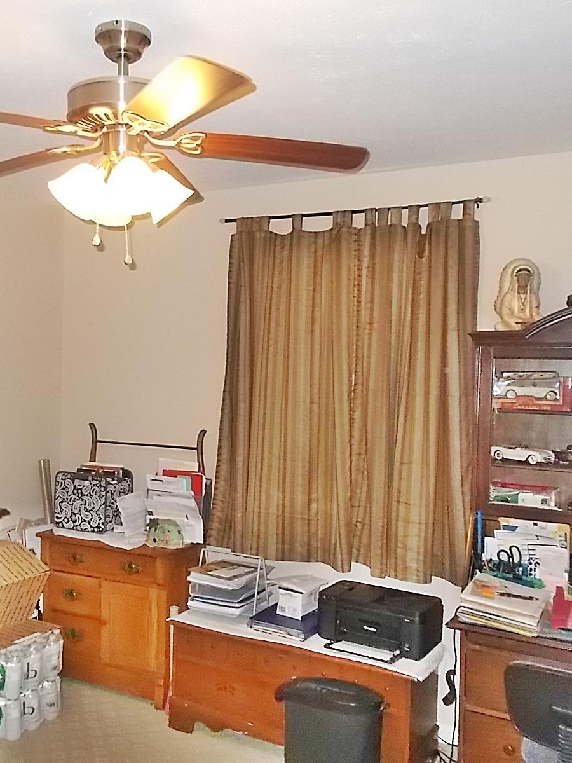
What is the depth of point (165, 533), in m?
3.554
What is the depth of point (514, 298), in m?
2.660
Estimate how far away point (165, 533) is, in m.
3.554
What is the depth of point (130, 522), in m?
3.665
